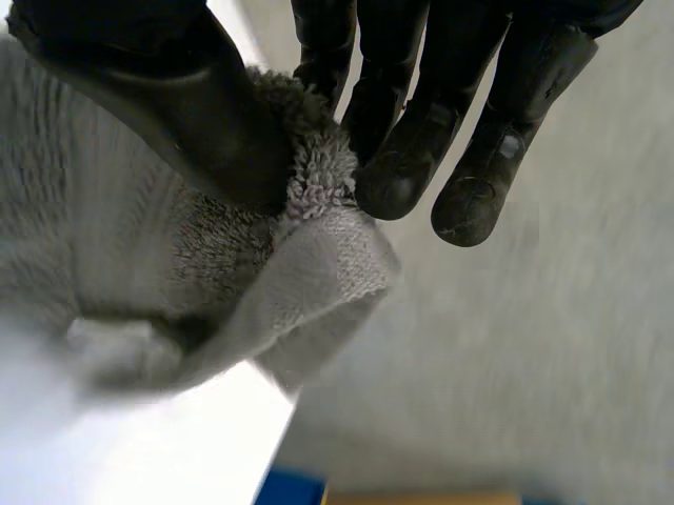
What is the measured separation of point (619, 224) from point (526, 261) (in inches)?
5.21

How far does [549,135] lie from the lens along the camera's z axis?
0.566m

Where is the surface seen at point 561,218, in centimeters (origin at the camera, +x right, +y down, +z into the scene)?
(33.4, -4.5, 60.4)

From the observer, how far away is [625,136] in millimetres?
534

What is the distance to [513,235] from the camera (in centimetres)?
63.8

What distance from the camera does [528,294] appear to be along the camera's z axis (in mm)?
657

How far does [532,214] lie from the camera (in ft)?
2.024

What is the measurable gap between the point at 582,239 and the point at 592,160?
4.52 inches

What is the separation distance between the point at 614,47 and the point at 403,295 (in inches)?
17.97

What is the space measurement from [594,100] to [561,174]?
101 mm

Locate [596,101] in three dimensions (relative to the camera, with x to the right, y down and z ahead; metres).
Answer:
(0.340, -0.191, 0.531)

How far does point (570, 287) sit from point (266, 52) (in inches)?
22.83

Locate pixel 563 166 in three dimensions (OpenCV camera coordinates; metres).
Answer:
(0.322, -0.115, 0.576)

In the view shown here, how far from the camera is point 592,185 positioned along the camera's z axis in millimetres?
571

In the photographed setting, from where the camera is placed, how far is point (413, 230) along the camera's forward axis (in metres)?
0.684

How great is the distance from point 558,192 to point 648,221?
118mm

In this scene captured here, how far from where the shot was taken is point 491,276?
66.7 cm

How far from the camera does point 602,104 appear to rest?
530 millimetres
